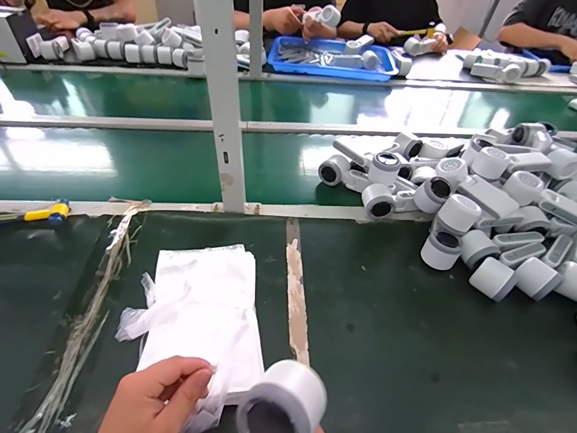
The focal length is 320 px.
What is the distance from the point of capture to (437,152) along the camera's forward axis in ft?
2.52

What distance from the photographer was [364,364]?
455 mm

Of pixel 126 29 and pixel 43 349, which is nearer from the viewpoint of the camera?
pixel 43 349

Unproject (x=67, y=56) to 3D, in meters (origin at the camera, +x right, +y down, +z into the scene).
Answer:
(-0.831, -0.602, 1.208)

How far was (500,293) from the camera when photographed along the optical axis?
51.7 cm

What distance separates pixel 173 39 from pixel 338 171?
0.85m

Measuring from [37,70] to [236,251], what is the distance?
3.748 ft

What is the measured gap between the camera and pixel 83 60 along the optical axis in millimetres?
1134

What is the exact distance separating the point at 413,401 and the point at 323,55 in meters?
1.23

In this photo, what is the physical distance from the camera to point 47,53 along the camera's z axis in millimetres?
1125

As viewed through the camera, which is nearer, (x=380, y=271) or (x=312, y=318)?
(x=312, y=318)

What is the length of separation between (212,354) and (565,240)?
0.65 meters

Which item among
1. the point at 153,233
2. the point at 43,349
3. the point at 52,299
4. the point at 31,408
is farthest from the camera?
the point at 153,233

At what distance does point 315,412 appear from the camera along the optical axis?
10.10 inches

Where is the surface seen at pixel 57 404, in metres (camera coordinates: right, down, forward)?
(-0.289, 0.235, 0.403)

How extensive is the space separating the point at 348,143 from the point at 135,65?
2.867 ft

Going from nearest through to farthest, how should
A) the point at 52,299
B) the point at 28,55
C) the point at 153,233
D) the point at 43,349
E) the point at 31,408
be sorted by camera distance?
the point at 31,408 → the point at 43,349 → the point at 52,299 → the point at 153,233 → the point at 28,55

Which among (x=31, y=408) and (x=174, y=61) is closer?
(x=31, y=408)

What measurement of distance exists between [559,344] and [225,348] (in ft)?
1.70

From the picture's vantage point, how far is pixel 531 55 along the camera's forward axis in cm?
144.8

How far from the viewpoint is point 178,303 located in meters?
0.43

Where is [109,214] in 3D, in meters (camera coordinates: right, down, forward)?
(-0.356, -0.004, 0.638)

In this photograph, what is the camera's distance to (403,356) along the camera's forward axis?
466mm
